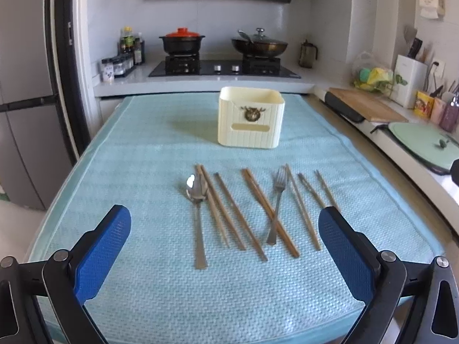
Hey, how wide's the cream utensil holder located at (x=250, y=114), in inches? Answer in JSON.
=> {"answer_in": 6.0}
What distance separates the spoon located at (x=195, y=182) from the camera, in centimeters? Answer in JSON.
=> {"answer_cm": 42.8}
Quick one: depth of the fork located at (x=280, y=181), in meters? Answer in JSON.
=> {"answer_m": 0.455}
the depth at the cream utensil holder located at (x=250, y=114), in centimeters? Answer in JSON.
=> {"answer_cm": 52.2}
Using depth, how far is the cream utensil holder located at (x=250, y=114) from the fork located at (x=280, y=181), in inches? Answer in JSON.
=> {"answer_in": 6.8}
